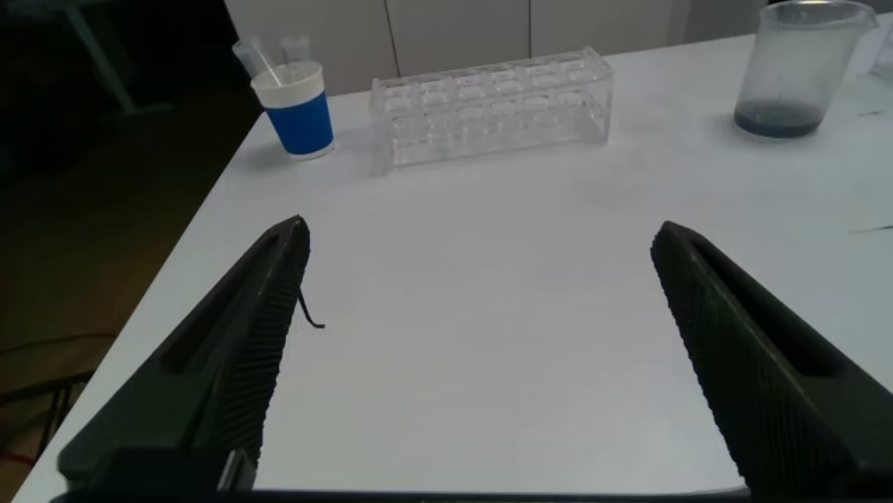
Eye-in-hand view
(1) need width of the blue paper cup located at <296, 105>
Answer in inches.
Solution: Around 2.6 inches, I'd say.
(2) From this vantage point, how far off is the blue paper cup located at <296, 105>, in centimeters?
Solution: About 48.0 centimeters from the camera.
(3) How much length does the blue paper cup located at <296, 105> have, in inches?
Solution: around 4.0 inches
